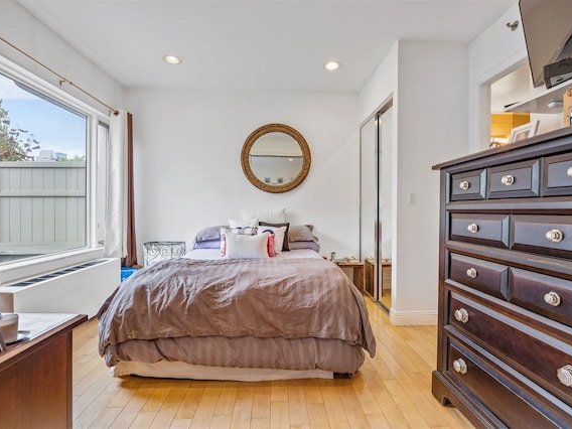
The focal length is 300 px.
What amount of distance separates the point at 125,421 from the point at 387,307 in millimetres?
2540

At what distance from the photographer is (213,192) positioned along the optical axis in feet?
13.3

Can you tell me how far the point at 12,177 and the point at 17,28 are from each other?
113 centimetres

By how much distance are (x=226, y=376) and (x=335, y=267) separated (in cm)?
103

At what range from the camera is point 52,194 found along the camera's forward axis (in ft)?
9.44

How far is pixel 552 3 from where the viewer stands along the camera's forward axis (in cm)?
167

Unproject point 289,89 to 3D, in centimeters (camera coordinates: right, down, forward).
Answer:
(5, -164, 395)

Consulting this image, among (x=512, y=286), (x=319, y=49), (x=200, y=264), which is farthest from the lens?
(x=319, y=49)

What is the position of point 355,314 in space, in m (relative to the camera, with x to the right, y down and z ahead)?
(0.43, 0.62, 1.86)

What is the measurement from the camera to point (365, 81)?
367cm

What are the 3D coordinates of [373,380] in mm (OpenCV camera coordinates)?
(554, 1052, 1914)

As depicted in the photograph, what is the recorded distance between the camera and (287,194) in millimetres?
4074

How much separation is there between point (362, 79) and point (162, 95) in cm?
256

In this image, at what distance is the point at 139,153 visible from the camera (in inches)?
158

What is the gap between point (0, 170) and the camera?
91.7 inches

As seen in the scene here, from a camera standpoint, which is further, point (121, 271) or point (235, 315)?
point (121, 271)

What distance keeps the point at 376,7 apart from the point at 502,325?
232 cm

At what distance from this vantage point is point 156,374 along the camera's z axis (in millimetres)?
1912

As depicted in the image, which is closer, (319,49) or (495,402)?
(495,402)

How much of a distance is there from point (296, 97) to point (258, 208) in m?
1.58

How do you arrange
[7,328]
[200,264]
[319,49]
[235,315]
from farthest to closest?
[319,49] > [200,264] > [235,315] > [7,328]

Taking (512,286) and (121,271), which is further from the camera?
(121,271)

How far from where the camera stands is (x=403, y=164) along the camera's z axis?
283cm
